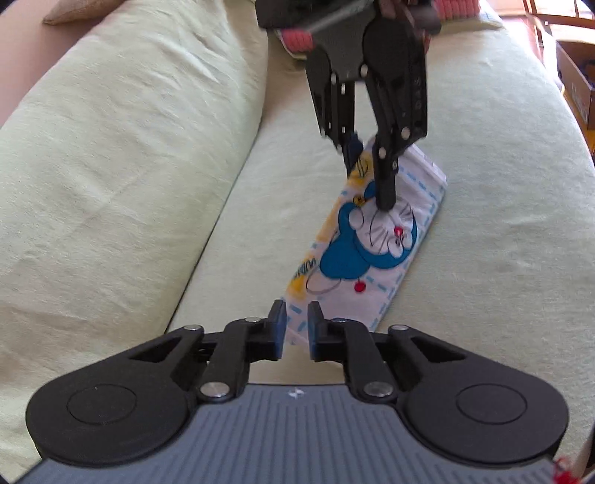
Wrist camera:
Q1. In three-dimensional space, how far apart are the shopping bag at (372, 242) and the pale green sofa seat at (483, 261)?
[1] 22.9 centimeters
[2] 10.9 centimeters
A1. 2

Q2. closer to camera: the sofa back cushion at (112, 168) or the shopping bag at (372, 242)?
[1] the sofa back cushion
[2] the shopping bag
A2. 2

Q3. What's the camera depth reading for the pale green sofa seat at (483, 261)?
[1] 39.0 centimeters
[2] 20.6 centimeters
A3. 2

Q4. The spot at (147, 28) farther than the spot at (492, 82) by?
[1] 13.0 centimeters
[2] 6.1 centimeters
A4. 2

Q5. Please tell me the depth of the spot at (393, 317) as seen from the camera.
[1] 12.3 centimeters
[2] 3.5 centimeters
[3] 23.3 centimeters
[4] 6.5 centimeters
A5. 3

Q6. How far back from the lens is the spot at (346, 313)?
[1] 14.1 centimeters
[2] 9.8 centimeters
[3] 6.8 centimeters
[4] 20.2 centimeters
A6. 4

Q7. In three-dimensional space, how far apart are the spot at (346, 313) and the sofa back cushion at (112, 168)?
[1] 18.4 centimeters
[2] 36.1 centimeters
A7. 2

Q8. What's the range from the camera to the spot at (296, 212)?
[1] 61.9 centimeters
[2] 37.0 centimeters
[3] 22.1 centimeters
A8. 2

